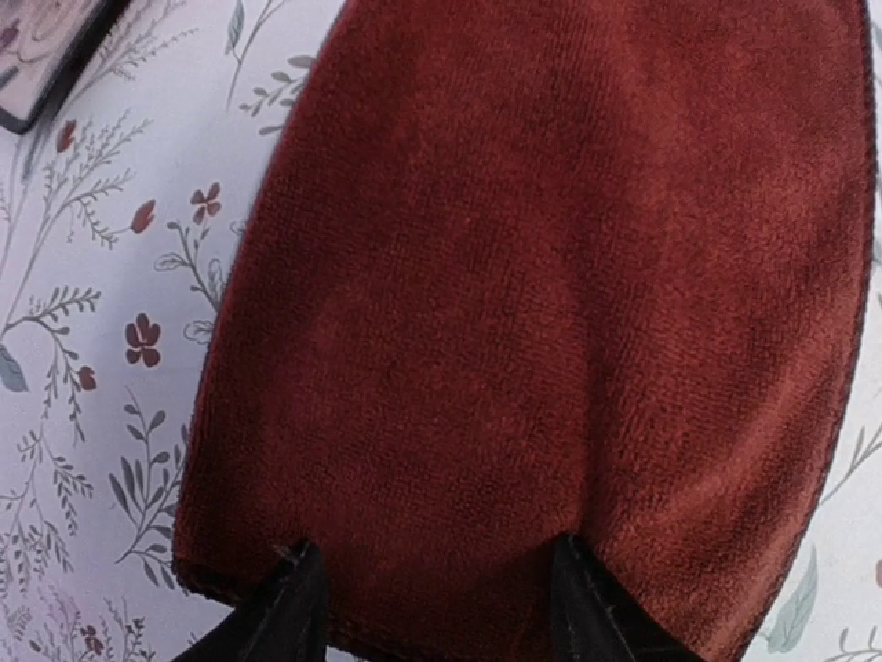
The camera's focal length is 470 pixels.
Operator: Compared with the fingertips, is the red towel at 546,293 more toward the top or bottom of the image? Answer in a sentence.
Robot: The red towel at 546,293 is nearer the top of the image than the fingertips.
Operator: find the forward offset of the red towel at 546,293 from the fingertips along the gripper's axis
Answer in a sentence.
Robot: Looking down the gripper's axis, the fingertips are behind the red towel at 546,293 by 0.021 metres.
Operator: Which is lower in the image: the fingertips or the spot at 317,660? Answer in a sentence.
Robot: The spot at 317,660 is lower in the image.
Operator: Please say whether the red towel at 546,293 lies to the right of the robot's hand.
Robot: Yes
